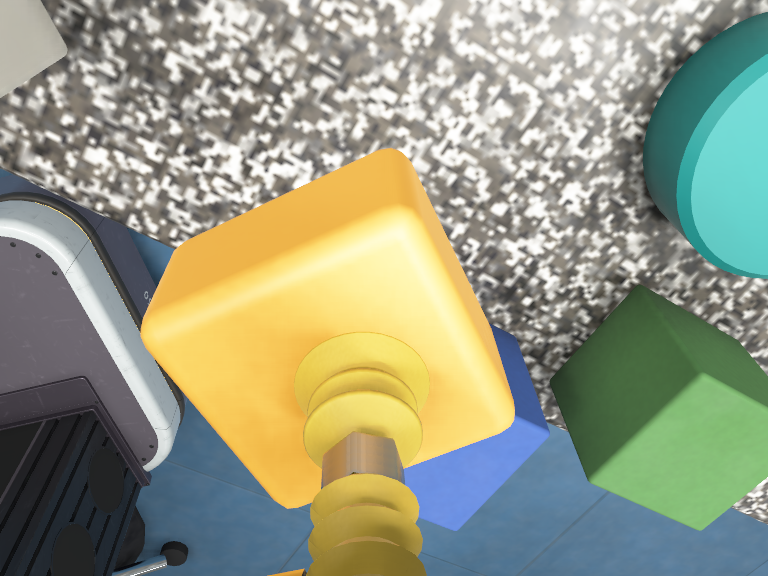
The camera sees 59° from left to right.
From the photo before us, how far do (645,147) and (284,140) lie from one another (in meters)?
0.195

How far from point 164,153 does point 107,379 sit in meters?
0.911

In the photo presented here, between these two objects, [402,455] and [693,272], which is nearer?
[402,455]

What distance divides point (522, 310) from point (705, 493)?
0.146m

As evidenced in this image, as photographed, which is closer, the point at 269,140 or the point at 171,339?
the point at 171,339

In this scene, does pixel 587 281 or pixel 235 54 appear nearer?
pixel 235 54

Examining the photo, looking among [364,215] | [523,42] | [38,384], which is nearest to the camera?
[364,215]

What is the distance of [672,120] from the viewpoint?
33.7cm

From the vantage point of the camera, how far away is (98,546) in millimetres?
1103

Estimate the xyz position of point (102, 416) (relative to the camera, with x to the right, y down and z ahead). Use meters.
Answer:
(-0.499, 0.228, 1.193)

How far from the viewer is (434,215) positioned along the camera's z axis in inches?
5.26

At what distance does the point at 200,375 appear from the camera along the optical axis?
0.395 ft

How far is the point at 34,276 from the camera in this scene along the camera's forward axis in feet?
3.445

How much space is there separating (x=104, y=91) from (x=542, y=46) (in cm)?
22.1

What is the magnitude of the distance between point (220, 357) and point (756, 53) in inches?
11.68

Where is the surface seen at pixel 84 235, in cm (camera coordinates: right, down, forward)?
(-48.8, -8.6, 109.7)

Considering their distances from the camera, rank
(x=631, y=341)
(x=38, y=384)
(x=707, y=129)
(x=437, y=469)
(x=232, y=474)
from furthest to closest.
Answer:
(x=232, y=474)
(x=38, y=384)
(x=631, y=341)
(x=437, y=469)
(x=707, y=129)

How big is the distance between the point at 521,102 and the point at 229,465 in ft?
4.770

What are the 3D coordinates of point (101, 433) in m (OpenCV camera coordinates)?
(-0.496, 0.256, 1.183)

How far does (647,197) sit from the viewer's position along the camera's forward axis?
0.384 m

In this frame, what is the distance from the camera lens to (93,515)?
1107mm

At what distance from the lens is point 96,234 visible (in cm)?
112.5

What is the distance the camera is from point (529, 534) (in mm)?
1818
